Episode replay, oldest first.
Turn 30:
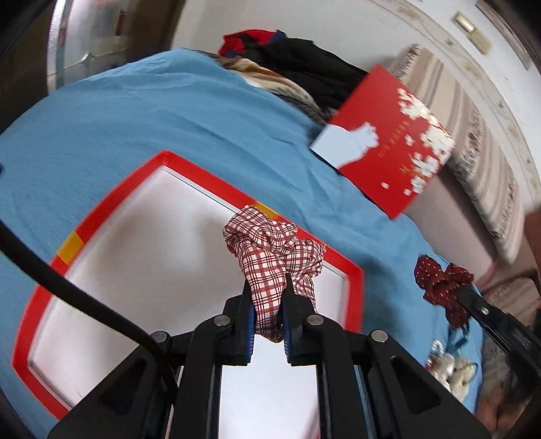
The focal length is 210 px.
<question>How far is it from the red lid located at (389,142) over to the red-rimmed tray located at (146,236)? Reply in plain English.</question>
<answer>About 40.8 cm apart.</answer>
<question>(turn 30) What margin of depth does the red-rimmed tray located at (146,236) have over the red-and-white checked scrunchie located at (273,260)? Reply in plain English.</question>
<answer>Just about 4.4 cm.</answer>
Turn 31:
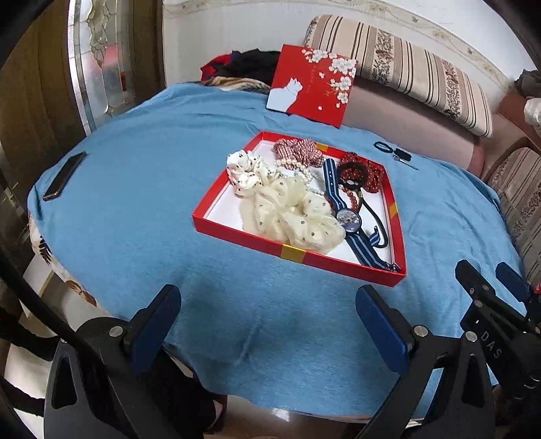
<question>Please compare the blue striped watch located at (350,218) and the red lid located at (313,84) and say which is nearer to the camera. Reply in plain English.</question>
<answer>It looks like the blue striped watch is nearer.</answer>
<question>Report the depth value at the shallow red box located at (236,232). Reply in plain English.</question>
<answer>22.9 cm, roughly.</answer>
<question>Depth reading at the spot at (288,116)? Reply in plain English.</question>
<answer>It's about 54.6 cm away.</answer>
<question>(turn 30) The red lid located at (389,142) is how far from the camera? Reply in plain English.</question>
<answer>It's roughly 32.4 cm from the lens.</answer>
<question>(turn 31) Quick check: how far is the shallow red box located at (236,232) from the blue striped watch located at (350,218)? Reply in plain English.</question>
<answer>About 15.4 cm.</answer>
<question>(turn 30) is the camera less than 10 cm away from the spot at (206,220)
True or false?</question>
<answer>False</answer>
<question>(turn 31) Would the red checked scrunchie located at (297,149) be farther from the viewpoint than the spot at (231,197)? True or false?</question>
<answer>True</answer>
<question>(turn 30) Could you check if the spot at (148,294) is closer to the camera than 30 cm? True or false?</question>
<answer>True</answer>
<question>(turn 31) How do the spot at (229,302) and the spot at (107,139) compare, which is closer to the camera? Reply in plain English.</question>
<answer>I'd say the spot at (229,302).</answer>
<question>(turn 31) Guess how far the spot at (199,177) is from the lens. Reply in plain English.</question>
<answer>Its depth is about 32.2 cm.</answer>
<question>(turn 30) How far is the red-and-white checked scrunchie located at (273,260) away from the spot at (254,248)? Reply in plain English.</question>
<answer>Close to 1.4 cm.</answer>
